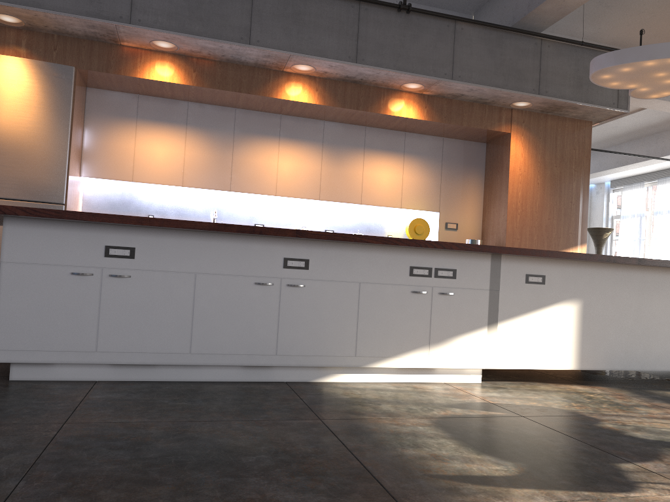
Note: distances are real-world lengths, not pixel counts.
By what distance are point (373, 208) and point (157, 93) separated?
265 centimetres

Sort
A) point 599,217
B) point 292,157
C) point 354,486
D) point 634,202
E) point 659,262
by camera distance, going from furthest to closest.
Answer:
point 599,217 → point 634,202 → point 292,157 → point 659,262 → point 354,486

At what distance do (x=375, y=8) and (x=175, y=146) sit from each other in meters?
2.44

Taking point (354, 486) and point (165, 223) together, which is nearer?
point (354, 486)

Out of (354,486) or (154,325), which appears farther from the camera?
(154,325)

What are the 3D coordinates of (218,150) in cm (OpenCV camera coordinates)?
(-149, -119, 612)

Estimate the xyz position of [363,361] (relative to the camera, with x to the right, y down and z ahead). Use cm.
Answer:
(3, 64, 378)

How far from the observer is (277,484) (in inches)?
73.1

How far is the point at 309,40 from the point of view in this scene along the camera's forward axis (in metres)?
5.36

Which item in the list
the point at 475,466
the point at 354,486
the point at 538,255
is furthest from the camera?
the point at 538,255

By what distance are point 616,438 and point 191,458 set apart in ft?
6.32

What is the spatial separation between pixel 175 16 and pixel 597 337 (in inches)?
172

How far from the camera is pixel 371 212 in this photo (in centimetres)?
686

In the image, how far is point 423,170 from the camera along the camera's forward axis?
6.81 metres

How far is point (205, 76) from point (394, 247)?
2.95 metres

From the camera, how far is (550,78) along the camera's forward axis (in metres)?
6.12

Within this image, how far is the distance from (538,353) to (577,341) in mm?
343

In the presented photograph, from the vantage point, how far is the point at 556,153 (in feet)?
22.0

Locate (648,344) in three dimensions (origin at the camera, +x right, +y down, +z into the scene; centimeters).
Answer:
(222, 62, 446)

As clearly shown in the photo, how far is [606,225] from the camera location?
55.6 feet

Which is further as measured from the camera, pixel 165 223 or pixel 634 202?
pixel 634 202

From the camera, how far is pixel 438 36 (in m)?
5.74

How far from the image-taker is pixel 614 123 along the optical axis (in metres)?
11.1
